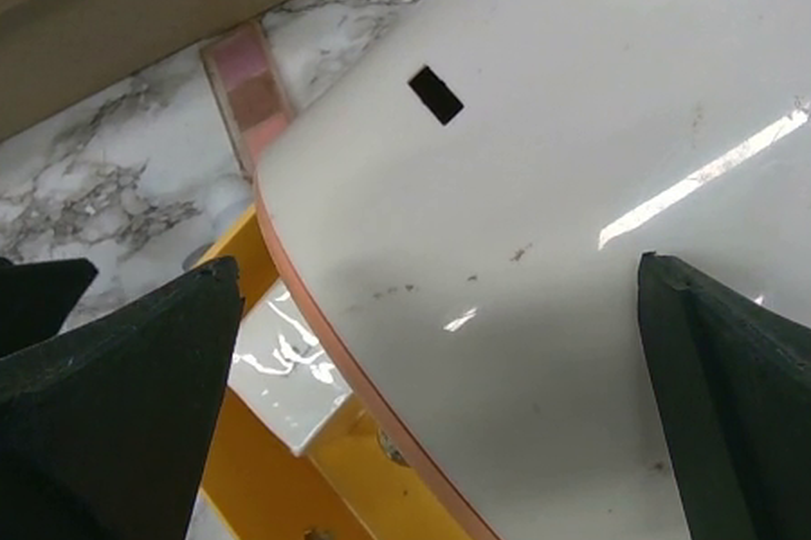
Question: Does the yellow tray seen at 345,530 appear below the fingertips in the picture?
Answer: yes

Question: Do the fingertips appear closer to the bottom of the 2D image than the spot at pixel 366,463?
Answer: no

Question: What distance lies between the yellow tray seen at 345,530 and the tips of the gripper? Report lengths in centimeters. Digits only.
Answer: 20.7

